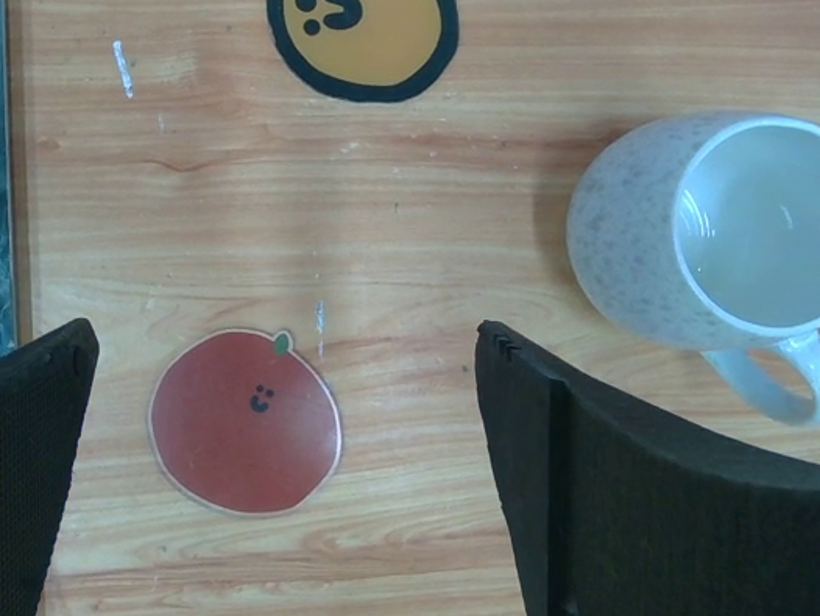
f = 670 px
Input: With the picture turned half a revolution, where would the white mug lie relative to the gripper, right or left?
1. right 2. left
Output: 2
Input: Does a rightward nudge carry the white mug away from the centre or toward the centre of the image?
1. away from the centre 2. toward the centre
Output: 1
